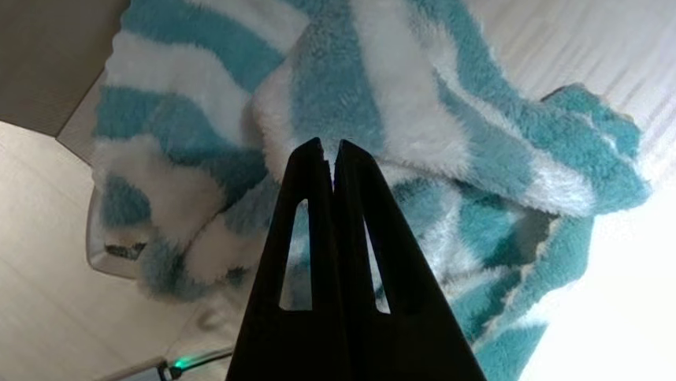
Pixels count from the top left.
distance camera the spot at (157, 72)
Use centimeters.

about 26.9 centimeters

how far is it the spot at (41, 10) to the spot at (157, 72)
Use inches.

about 2.7 inches

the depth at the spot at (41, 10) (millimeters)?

about 212 millimeters

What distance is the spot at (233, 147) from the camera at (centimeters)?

about 24.9 centimeters

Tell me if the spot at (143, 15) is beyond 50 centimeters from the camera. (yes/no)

no

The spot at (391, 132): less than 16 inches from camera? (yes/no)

yes

